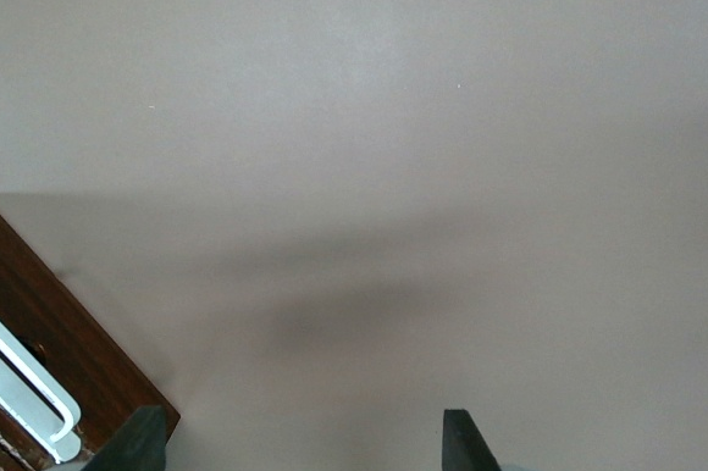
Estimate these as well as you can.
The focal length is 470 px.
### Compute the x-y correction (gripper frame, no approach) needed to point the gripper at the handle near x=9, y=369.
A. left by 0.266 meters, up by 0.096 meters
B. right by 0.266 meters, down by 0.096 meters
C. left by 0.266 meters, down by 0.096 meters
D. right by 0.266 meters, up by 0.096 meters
C

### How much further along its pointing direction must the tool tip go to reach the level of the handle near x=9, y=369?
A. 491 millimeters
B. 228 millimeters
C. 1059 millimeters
B

